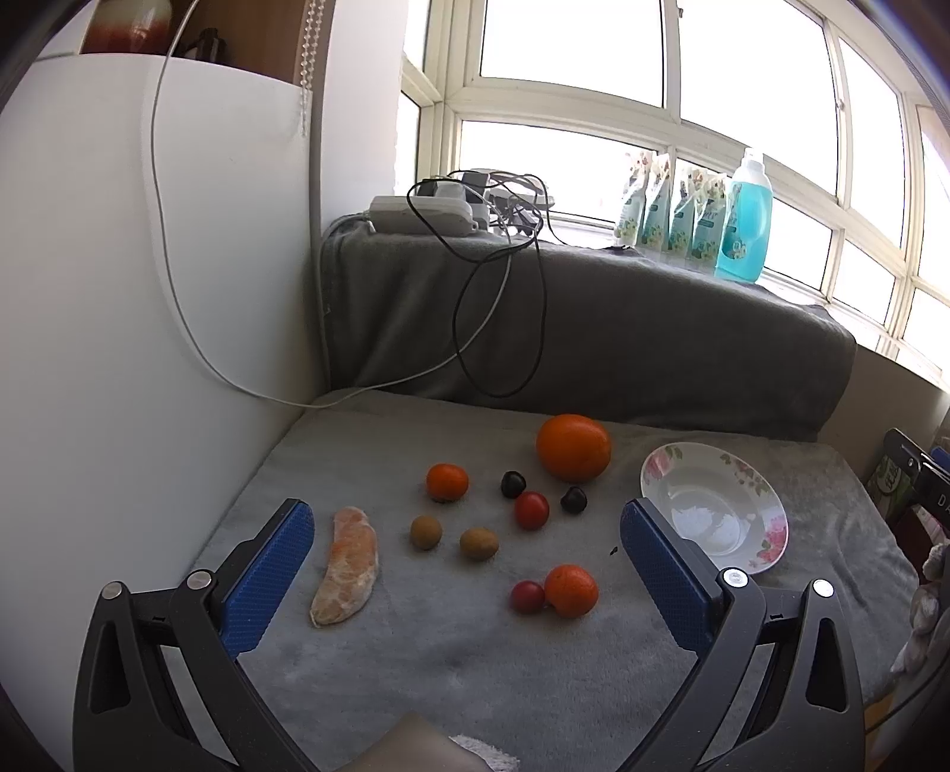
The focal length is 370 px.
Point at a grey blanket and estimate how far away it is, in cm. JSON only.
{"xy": [556, 692], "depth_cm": 16.8}
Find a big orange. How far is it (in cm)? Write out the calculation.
Pixel: (572, 446)
Opposite edges: (561, 479), (585, 417)
Size in the image = sqrt((585 - 561)**2 + (479 - 417)**2) = 66 px
Real size ~ 6.3 cm
Distance = focal length * real size / size in the image = 370 * 6.3 / 66 = 35.3 cm
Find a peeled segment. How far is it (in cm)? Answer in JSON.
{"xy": [344, 591], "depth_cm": 21.1}
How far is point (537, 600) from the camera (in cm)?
22.2
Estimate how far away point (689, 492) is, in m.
0.323
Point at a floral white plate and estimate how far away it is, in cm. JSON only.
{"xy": [717, 502], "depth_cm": 30.9}
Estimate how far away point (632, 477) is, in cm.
34.5
